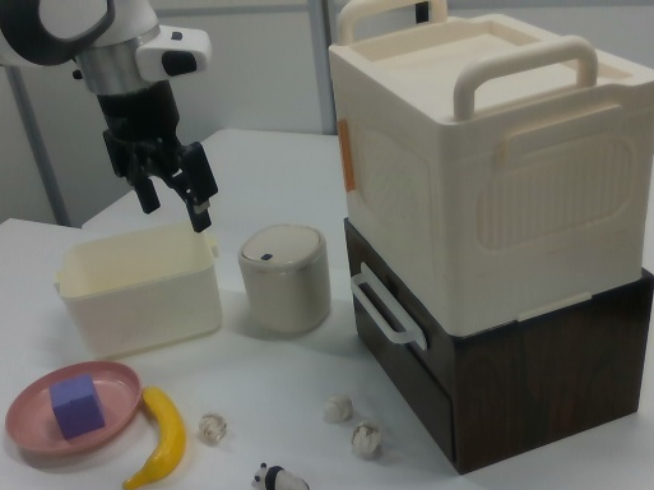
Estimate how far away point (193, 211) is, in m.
0.84
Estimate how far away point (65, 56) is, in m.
0.68
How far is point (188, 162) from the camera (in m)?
0.79
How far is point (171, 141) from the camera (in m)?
0.81
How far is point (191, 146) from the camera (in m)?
0.80
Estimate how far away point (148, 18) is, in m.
0.74
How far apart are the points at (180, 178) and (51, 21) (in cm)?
22.2
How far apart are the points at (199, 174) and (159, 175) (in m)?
0.05
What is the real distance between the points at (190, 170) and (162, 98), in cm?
7.6
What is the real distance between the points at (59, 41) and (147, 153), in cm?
19.0
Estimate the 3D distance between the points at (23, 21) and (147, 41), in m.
0.14
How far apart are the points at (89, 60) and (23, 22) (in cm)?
10.9
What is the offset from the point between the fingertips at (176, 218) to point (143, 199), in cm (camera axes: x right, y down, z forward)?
-4.1, -2.3, 1.0
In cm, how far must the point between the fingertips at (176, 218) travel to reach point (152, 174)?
6.5
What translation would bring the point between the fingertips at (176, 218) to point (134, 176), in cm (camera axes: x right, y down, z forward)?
-4.3, -4.5, -2.4
